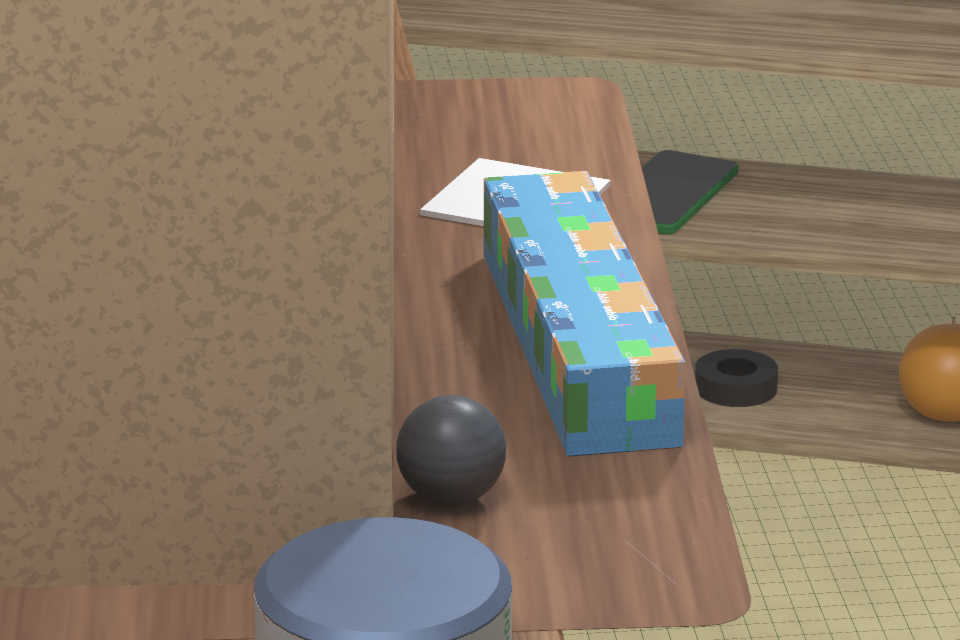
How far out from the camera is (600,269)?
135.1 cm

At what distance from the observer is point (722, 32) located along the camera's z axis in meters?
2.546

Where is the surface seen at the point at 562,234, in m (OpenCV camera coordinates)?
(0.033, -0.034, 1.381)

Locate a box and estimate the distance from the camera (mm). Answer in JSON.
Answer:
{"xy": [583, 315], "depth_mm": 1312}

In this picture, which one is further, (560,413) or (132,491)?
(560,413)

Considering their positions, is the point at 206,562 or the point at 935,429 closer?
the point at 206,562

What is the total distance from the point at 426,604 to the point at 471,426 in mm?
128

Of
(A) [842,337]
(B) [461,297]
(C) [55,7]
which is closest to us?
(C) [55,7]

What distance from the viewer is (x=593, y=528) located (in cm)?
123.6

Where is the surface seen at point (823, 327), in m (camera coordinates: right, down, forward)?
(0.282, 0.006, 2.837)

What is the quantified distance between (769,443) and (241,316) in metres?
1.508

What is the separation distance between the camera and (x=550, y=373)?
130.8 centimetres

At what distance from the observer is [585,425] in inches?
50.45

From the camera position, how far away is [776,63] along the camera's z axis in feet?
8.203

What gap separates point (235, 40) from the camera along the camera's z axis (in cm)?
111.4

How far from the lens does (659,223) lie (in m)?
2.593

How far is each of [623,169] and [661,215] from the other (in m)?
1.071

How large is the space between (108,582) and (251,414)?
0.271 ft
